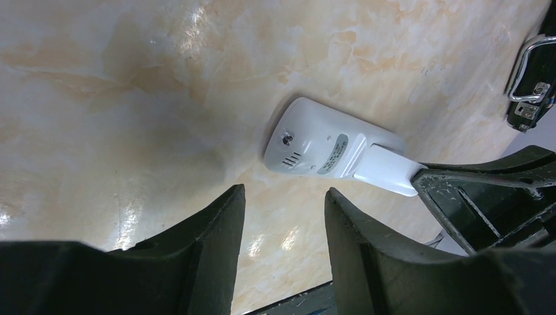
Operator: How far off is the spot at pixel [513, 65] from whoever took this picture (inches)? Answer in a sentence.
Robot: From the viewpoint of this photo, the spot at pixel [513, 65] is 13.6 inches away.
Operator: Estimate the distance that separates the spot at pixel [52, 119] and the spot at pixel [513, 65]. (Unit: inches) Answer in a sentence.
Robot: The estimated distance from the spot at pixel [513, 65] to the spot at pixel [52, 119] is 17.8 inches.
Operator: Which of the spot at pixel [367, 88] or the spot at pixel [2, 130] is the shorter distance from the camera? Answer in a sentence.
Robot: The nearer to the camera, of the spot at pixel [367, 88] and the spot at pixel [2, 130], is the spot at pixel [2, 130].
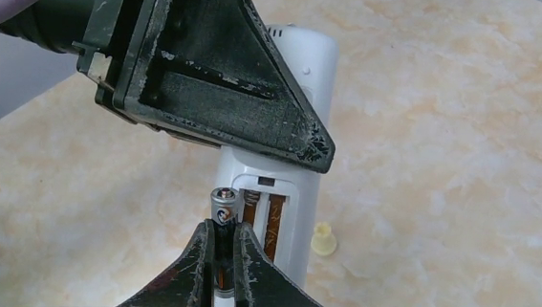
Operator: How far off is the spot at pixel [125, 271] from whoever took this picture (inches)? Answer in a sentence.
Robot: From the viewpoint of this photo, the spot at pixel [125, 271] is 15.8 inches away.
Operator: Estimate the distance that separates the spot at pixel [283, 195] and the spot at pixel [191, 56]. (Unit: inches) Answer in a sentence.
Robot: The estimated distance from the spot at pixel [191, 56] to the spot at pixel [283, 195] is 2.6 inches.
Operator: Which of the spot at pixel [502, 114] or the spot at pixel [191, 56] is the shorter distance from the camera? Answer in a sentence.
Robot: The nearer to the camera, of the spot at pixel [502, 114] and the spot at pixel [191, 56], is the spot at pixel [191, 56].
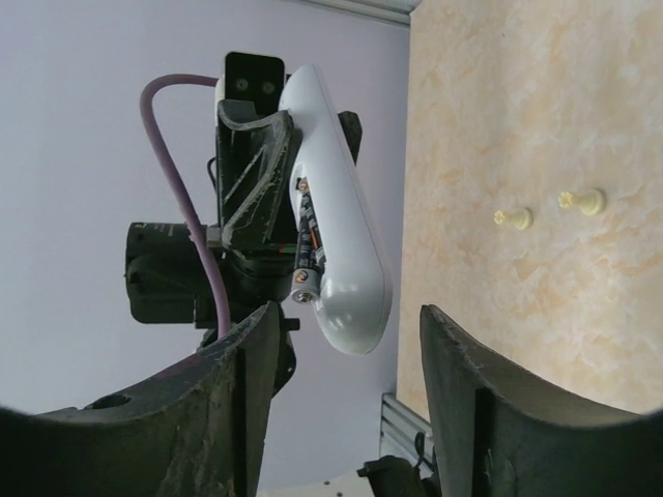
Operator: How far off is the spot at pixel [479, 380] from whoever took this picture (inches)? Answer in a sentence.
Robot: From the viewpoint of this photo, the spot at pixel [479, 380] is 3.3 inches away.
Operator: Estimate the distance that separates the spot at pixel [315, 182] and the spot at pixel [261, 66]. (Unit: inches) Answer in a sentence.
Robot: The estimated distance from the spot at pixel [261, 66] to the spot at pixel [315, 182] is 7.0 inches.
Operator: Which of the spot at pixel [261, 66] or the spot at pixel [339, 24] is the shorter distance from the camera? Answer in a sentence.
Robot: The nearer to the camera, of the spot at pixel [261, 66] and the spot at pixel [339, 24], is the spot at pixel [261, 66].
